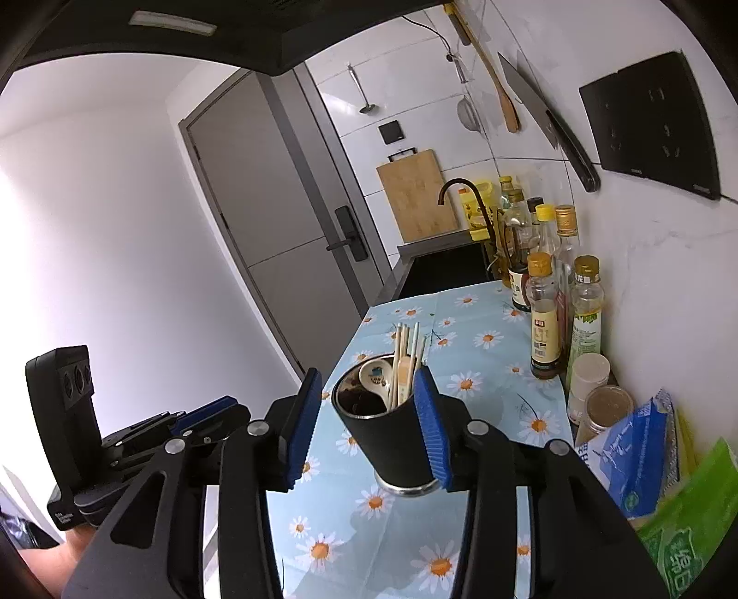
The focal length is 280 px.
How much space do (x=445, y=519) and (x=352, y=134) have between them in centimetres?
130.5

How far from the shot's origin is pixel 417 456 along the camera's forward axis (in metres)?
0.281

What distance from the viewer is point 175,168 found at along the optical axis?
1.276m

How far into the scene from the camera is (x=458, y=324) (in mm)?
625

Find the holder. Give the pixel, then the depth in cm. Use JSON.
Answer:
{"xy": [392, 433], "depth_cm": 25.9}

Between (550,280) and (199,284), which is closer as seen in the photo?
(550,280)

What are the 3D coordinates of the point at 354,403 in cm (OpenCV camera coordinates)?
(-1.4, 11.7, 32.5)

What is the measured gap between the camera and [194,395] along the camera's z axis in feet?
4.094

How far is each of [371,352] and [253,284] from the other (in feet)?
4.184

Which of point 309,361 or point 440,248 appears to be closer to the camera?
point 440,248

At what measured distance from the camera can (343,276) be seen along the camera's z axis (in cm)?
147.4

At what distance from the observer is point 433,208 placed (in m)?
1.128

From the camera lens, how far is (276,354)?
1.875 meters

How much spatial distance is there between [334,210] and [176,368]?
1.135 meters

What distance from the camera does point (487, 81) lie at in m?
0.494

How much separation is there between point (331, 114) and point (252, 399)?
1649 mm

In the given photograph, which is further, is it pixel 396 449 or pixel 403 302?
pixel 403 302

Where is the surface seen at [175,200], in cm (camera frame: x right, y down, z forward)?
(-111.2, -61.7, 129.4)
